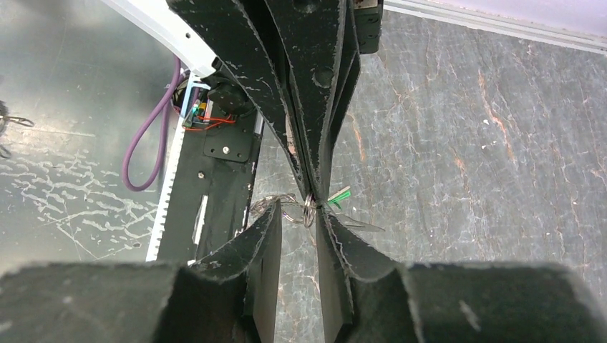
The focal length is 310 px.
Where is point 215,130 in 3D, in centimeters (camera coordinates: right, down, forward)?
(-13.3, -6.5, 47.3)

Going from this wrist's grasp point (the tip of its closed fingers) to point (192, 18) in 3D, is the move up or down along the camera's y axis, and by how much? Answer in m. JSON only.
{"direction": "up", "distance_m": 0.062}

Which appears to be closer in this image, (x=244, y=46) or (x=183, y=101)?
(x=244, y=46)

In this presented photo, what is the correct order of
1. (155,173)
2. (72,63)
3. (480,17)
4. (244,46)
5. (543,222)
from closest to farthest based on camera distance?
(244,46) → (155,173) → (72,63) → (543,222) → (480,17)

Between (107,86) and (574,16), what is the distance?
0.872 m

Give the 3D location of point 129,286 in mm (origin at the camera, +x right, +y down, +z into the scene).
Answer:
(-18, 12, 33)

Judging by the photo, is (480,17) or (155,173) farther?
(480,17)

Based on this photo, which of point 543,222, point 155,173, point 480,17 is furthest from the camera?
point 480,17

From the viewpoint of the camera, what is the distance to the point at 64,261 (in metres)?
0.424

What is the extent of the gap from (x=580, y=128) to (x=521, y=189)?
17.8cm

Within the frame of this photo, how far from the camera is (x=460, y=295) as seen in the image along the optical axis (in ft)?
0.105

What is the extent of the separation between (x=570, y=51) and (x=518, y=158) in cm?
25.4

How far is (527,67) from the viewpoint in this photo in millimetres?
572

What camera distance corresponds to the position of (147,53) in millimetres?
492

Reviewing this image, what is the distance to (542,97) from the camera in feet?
1.849

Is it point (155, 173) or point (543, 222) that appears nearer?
point (155, 173)

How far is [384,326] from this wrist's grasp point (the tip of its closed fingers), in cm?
11.0

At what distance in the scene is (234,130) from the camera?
1.565ft

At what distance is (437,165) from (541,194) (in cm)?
19.2

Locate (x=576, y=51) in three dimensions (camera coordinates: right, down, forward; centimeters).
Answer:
(52.8, -23.3, 59.1)

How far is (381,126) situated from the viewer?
51.7 cm

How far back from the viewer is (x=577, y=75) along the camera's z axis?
1.907ft

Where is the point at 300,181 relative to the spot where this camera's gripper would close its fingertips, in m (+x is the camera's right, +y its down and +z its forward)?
(0.001, -0.012, 0.010)

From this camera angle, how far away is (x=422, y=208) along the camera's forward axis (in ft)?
1.636

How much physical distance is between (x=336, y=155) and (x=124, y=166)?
0.980 ft

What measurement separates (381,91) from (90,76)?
1.531ft

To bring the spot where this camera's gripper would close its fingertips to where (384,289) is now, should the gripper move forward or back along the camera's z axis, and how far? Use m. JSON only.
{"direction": "back", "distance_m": 0.110}
